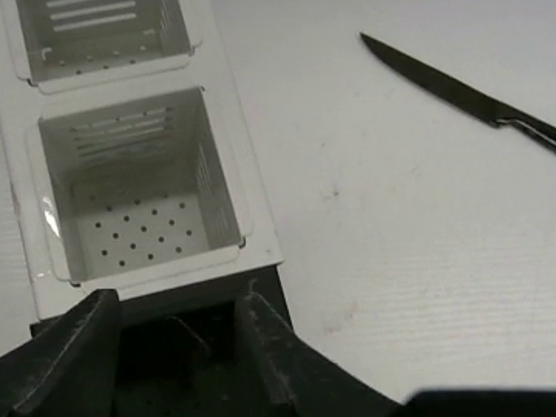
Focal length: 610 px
**Question:** What's the z-distance of the spot at pixel (x=530, y=216) from the camera (centimeters)? Reply in plain English.
**Answer:** The spot at pixel (x=530, y=216) sits about 44.1 cm away.

**Question:** Along the viewing direction, how far away is the spot at pixel (x=508, y=31) (centimeters)? Reply in plain English.
**Answer:** The depth is 47.4 cm.

**Question:** Tell me the distance from the camera to the spot at pixel (x=45, y=396). (Unit: centimeters) Reply in plain English.
**Answer:** I'd estimate 7.9 cm.

**Question:** In three-dimensional space, how far apart are the spot at pixel (x=11, y=365) and the spot at pixel (x=45, y=396) (centimeters)? Reply in plain English.
**Answer:** ~1.5 cm

